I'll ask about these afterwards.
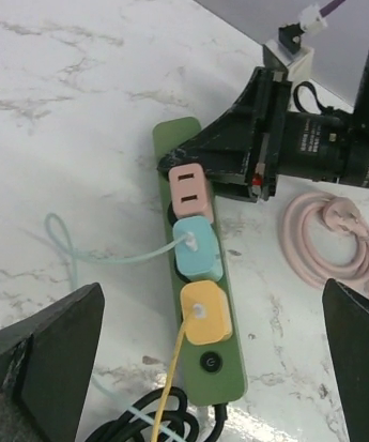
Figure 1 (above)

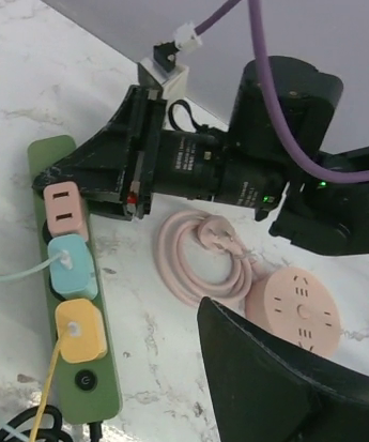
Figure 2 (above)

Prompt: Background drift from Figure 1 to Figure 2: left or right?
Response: left

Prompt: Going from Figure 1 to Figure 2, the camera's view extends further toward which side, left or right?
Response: right

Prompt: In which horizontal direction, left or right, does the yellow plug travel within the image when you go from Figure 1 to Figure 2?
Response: left

